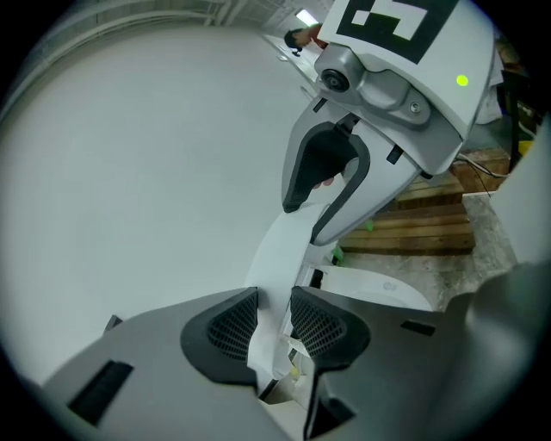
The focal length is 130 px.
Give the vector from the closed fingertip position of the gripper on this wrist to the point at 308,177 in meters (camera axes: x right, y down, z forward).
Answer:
(0.025, -0.096, 0.012)

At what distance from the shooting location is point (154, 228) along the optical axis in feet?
1.203

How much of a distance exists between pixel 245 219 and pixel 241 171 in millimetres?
229

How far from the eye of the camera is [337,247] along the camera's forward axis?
99.8cm

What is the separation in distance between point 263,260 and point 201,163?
547 mm

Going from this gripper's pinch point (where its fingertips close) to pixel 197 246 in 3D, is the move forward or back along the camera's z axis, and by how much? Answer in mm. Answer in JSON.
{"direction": "forward", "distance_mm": 342}

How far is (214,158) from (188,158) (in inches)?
4.50

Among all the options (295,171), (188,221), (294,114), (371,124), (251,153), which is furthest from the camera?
(294,114)

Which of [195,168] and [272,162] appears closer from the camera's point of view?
[195,168]

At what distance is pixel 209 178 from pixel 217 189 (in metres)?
0.058

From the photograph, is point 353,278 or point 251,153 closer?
point 353,278

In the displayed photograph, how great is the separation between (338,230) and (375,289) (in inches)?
19.87

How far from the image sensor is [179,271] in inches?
15.88

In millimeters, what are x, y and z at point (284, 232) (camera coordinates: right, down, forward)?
(9, 11, 130)

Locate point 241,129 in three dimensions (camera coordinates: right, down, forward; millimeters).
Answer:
(-181, -493, 603)

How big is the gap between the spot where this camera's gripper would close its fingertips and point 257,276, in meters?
0.025

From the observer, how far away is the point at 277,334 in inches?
3.80

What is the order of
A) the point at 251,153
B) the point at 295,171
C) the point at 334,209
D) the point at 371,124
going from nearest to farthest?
the point at 371,124 < the point at 334,209 < the point at 295,171 < the point at 251,153

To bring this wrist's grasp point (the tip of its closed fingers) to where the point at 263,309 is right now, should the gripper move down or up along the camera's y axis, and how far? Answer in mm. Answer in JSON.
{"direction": "down", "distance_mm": 25}

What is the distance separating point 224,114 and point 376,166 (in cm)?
78.8

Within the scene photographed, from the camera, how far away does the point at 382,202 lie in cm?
6.1

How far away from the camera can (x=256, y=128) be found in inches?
25.95

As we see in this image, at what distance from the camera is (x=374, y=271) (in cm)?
77.7

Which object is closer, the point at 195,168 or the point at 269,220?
the point at 195,168

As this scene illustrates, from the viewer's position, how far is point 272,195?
0.687 metres

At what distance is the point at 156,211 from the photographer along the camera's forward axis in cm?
37.4

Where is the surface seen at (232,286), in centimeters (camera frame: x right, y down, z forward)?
(-18.7, 28.1, 51.5)
